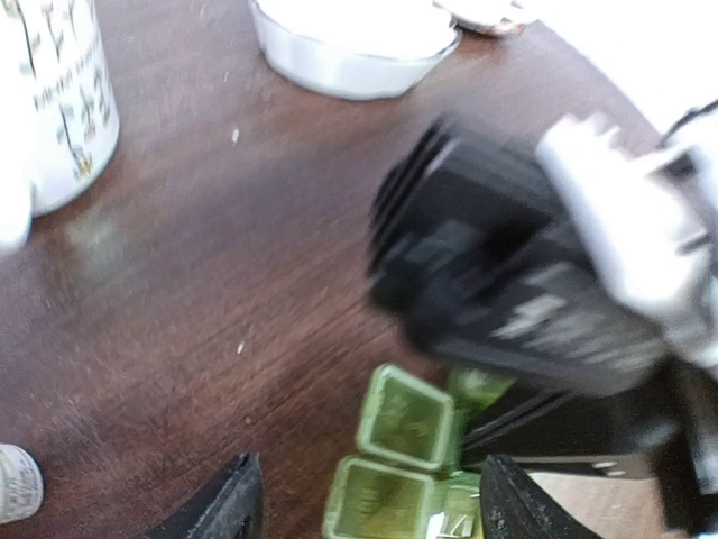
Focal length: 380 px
### the 3d offset from hand to the bowl at pixel 322,67 in hand frame
Give it in mm.
The gripper-frame move from the fingertips to the bowl at pixel 322,67 is 29 millimetres to the left, 118 millimetres up and 161 millimetres forward.

